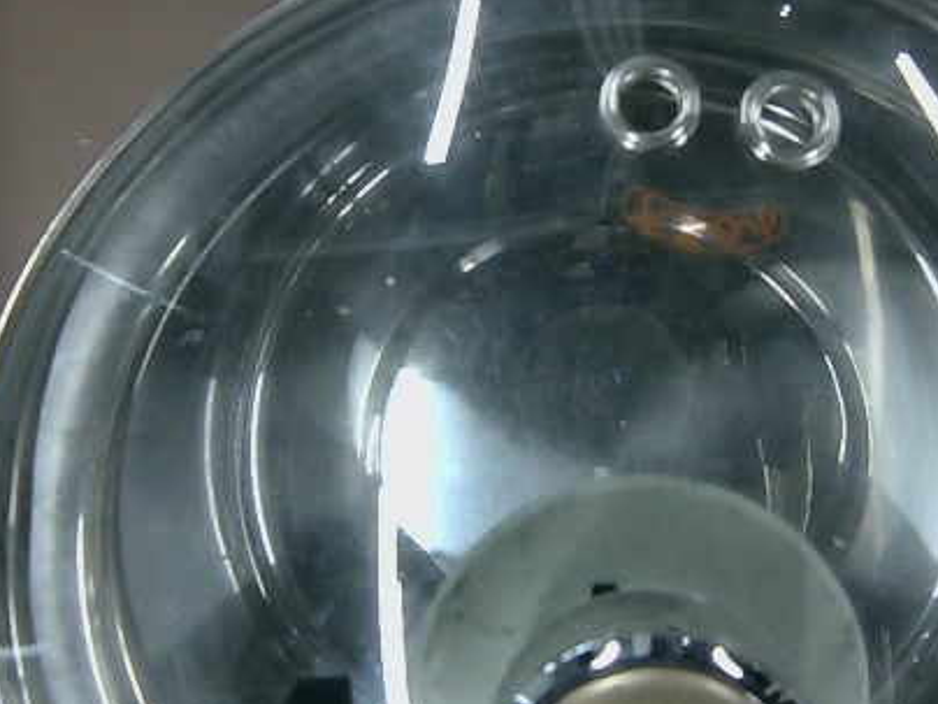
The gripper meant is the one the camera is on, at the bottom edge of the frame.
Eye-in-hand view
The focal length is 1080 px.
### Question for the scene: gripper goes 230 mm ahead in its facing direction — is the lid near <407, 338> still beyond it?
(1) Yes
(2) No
2

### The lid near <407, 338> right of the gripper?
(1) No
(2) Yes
1

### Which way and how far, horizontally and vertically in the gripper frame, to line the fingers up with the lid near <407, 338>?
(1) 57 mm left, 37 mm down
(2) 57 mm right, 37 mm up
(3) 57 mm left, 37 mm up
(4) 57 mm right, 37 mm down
3

